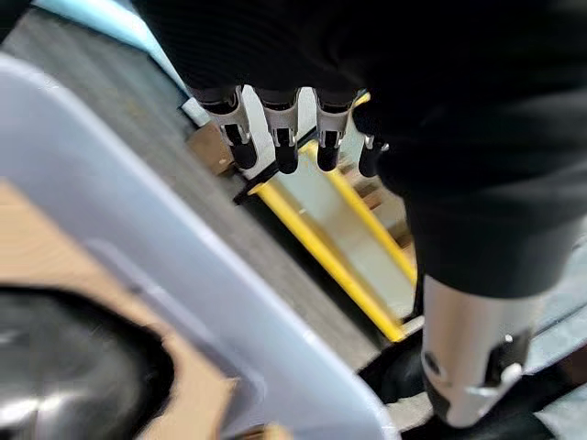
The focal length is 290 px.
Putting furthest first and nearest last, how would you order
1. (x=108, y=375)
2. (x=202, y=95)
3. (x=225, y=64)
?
1. (x=108, y=375)
2. (x=202, y=95)
3. (x=225, y=64)

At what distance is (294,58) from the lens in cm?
7.3

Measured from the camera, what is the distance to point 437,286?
0.07 meters

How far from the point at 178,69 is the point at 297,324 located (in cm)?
25.4

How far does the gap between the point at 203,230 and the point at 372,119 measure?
23.6cm

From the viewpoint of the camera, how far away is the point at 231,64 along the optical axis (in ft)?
0.27

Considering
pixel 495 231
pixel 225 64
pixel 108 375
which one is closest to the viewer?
pixel 495 231

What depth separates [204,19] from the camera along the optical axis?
7.0 cm

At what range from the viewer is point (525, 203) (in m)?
0.05

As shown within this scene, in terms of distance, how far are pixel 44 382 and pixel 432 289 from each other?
201mm

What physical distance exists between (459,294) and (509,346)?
2.0cm

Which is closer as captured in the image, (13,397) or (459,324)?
(459,324)

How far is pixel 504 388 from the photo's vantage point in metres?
0.08

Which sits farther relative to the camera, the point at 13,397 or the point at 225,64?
the point at 13,397

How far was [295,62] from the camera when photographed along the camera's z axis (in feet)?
0.25

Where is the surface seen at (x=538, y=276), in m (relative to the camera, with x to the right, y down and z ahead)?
(0.048, 0.008, 0.058)

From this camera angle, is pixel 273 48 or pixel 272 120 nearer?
pixel 273 48

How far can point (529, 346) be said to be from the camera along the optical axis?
2.81 inches

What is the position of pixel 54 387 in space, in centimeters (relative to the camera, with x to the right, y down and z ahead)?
(-13.4, 8.3, 15.6)

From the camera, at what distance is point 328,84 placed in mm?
87

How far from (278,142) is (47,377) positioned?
0.19 metres

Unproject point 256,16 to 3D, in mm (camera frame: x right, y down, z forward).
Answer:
(-10, -48, 63)
